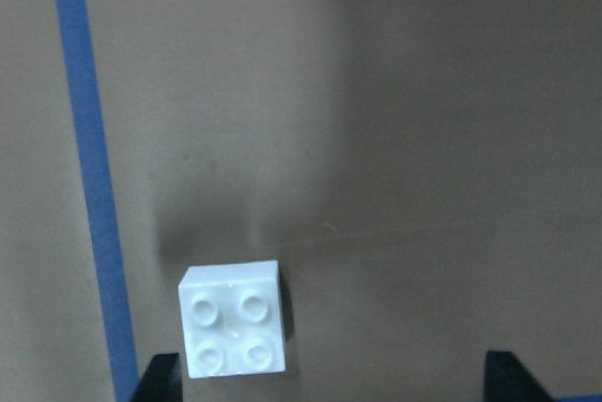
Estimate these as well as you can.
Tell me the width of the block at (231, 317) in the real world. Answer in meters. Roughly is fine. 0.03m
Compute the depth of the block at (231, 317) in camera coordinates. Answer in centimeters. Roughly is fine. 17cm
